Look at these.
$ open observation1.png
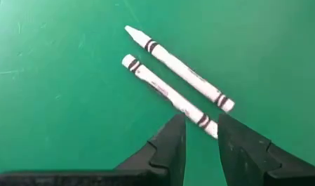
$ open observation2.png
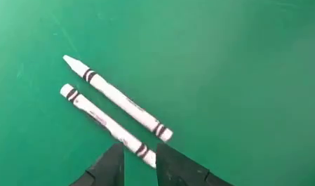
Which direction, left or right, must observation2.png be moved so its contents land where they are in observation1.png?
Right.
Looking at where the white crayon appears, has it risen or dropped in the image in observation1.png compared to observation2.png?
Risen.
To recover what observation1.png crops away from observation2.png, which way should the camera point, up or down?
Up.
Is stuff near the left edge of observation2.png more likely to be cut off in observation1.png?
No.
